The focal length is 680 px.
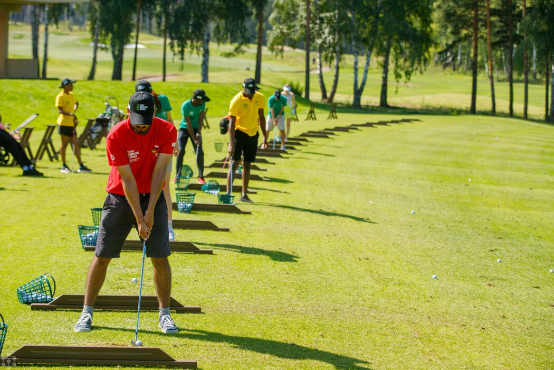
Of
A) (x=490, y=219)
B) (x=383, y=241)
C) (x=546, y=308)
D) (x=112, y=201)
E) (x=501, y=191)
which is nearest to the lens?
(x=112, y=201)

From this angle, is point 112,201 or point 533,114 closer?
point 112,201

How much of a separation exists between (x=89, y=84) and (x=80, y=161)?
2864 centimetres

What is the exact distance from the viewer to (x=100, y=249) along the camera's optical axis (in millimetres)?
6746

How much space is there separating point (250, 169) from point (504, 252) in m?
9.37

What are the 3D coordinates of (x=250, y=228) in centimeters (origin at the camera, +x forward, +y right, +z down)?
(1227, -48, 78)

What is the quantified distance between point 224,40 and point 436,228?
161 ft

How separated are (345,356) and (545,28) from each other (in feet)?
171

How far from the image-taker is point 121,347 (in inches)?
239

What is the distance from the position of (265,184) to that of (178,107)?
91.3 feet

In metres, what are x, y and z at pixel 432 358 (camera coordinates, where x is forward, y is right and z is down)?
(6.89, 1.57, 1.75)

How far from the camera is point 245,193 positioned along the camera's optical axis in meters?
14.6

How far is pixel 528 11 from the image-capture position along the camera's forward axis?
182 feet

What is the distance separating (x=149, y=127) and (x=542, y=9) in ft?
173

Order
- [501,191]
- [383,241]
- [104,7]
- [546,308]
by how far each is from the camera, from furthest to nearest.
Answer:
[104,7], [501,191], [383,241], [546,308]

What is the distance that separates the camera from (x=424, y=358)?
6.86 m

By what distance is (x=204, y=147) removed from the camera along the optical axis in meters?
25.8

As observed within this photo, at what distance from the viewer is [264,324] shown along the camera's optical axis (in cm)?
748

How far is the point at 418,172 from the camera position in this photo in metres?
22.7

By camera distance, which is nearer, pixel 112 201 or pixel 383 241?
pixel 112 201

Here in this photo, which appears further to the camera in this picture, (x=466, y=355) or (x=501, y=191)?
(x=501, y=191)

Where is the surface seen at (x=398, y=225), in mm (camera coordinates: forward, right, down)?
(13773, 2444, 825)

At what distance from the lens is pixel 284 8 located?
64.6 metres
